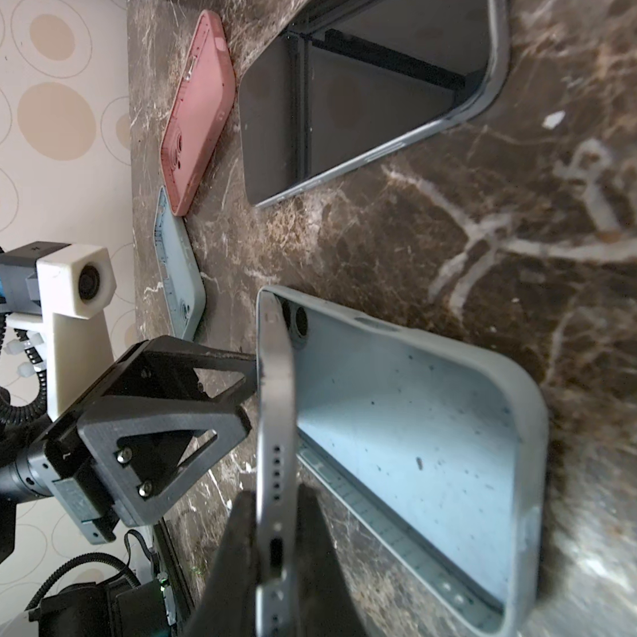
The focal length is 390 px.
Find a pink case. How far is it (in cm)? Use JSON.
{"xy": [207, 84], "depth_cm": 28.5}
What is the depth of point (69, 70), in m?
0.588
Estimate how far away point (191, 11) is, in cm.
31.8
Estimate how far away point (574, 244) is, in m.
0.092
